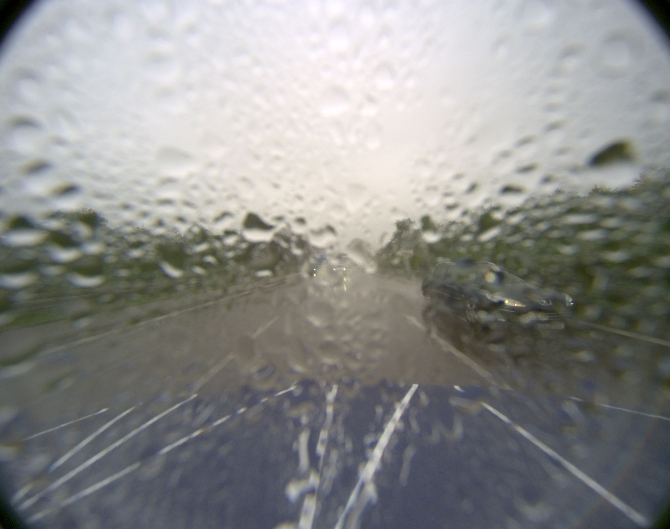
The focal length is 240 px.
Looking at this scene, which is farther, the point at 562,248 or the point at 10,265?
the point at 10,265

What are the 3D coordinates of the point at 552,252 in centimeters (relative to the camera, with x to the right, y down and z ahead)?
(697, -46, 757)

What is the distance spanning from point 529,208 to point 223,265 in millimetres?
46731

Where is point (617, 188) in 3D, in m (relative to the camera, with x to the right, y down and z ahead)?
(33.72, -9.37, 28.18)

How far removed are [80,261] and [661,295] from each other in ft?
211

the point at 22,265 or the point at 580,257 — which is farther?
the point at 22,265

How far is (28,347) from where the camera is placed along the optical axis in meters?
5.53

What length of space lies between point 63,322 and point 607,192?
4879 centimetres

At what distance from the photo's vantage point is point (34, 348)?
5.38m

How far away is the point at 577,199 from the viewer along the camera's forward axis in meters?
33.3

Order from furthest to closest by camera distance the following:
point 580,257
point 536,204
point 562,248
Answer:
1. point 536,204
2. point 562,248
3. point 580,257

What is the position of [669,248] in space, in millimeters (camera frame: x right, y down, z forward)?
(7382, -402, 5218)

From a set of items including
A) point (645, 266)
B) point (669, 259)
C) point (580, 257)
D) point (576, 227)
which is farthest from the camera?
point (576, 227)

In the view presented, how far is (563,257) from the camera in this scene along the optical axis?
7.09 m

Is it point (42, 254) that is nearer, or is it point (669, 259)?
point (669, 259)

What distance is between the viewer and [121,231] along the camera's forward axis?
71628mm

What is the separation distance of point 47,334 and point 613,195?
148 ft

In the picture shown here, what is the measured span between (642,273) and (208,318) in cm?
1182

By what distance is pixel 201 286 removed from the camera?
16.4 m

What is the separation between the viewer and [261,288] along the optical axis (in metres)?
17.9

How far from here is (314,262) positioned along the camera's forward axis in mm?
47178

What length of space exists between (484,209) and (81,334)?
55300 millimetres

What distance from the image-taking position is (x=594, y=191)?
29.6 m
